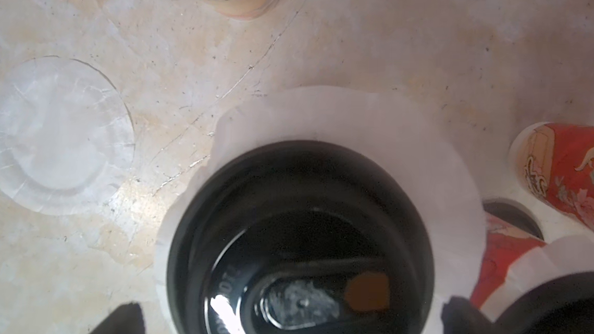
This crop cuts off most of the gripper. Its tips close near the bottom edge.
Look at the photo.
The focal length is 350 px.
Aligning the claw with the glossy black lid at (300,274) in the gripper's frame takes 0.3 centimetres right and 0.6 centimetres up.
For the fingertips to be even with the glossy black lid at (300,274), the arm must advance 1.3 centimetres.
